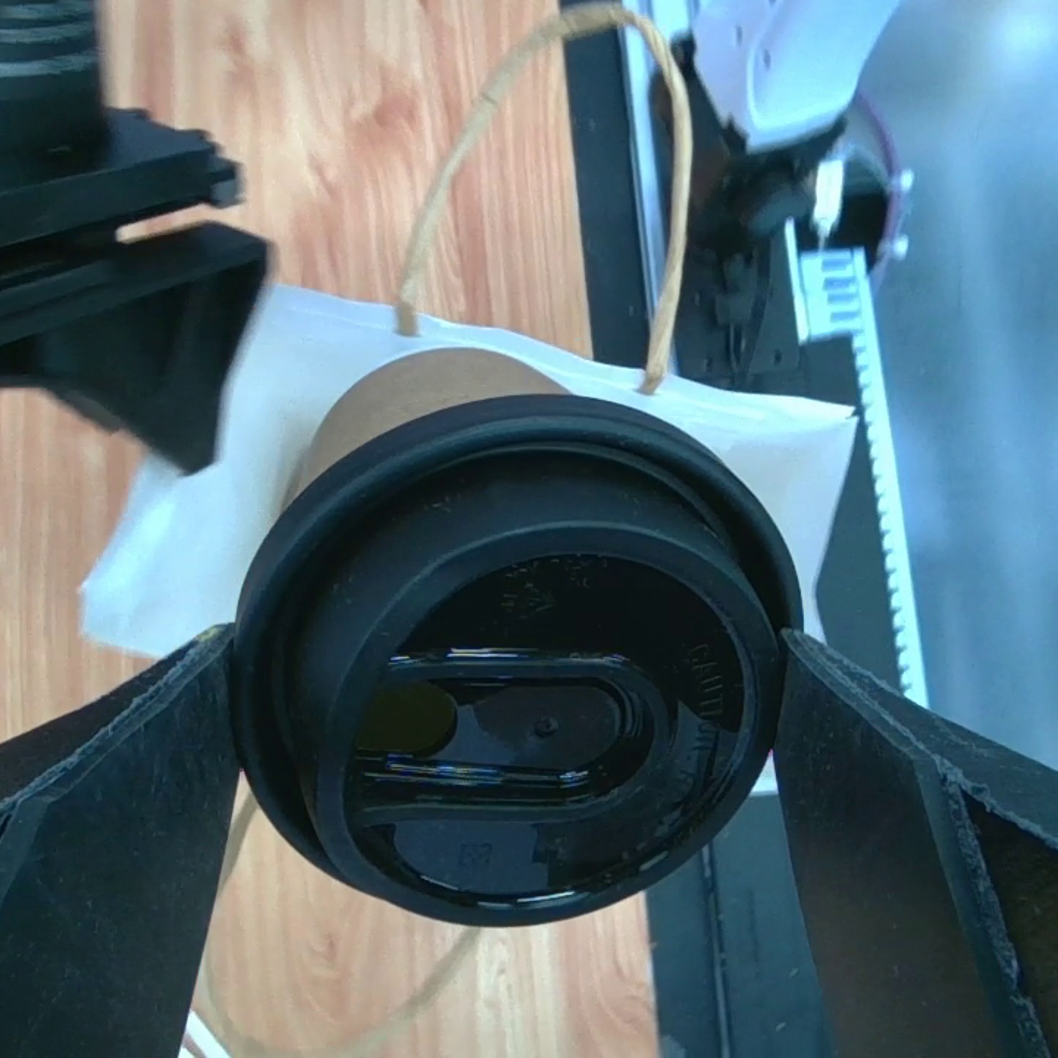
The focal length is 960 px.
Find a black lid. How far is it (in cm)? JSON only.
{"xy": [520, 589], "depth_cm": 12.2}
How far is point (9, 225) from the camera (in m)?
0.183
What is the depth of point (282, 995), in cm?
51.0
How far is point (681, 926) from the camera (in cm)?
52.1
